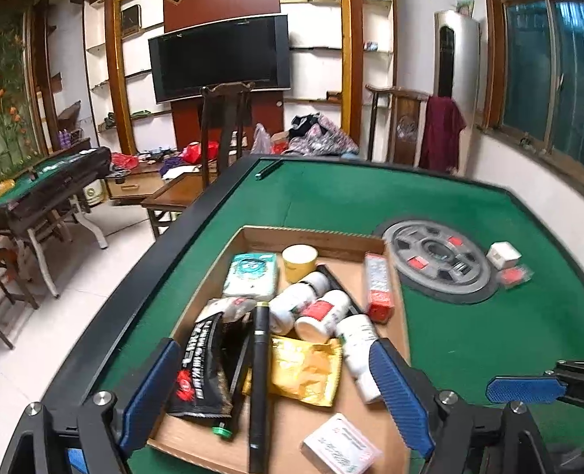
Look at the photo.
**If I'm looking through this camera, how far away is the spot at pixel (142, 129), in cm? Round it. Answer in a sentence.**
In camera coordinates, the spot at pixel (142, 129) has a depth of 235 centimeters.

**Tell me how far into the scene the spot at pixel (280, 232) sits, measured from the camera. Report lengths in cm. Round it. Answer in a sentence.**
Along the camera's viewing axis, the spot at pixel (280, 232) is 37 centimeters out.

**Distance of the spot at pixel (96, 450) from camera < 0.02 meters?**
no

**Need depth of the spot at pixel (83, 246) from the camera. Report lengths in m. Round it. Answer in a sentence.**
The depth of the spot at pixel (83, 246) is 1.76 meters.

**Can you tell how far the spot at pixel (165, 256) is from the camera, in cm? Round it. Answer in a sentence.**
The camera is separated from the spot at pixel (165, 256) by 38 centimeters.

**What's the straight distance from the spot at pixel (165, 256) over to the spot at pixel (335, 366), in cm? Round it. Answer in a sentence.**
The estimated distance from the spot at pixel (335, 366) to the spot at pixel (165, 256) is 29 centimeters.

